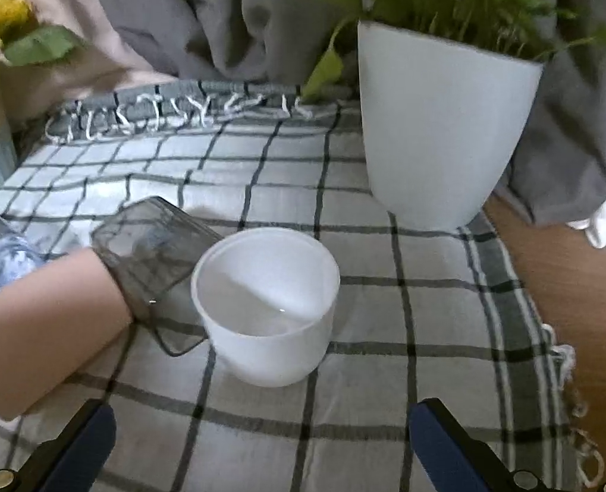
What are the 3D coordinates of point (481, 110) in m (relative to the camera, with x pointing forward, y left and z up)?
(0.201, -0.113, 0.088)

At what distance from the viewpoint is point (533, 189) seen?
0.30 m

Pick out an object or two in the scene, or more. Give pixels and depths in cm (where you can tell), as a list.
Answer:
- checked cloth (256, 483): 14.9 cm
- white cup (267, 315): 22.1 cm
- smoky clear cup (155, 258)
- white plant pot (440, 127): 21.8 cm

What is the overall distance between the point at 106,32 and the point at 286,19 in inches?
11.11

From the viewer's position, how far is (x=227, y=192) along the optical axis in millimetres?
316

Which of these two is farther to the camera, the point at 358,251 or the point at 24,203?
the point at 24,203

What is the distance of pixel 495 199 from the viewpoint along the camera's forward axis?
1.082 feet

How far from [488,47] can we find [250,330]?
0.825 feet

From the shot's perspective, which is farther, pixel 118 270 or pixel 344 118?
pixel 344 118

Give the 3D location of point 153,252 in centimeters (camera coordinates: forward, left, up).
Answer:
(19.0, 8.2, -0.2)

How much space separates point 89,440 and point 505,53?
29.9cm

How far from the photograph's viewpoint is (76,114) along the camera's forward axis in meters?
0.42

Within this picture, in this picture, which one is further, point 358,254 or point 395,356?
point 358,254

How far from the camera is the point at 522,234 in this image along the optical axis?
295 mm

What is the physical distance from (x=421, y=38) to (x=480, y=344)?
186 mm

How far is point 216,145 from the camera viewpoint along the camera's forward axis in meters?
0.38

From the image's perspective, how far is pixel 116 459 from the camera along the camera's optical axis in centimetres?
15.2

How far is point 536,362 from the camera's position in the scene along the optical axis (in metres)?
0.19
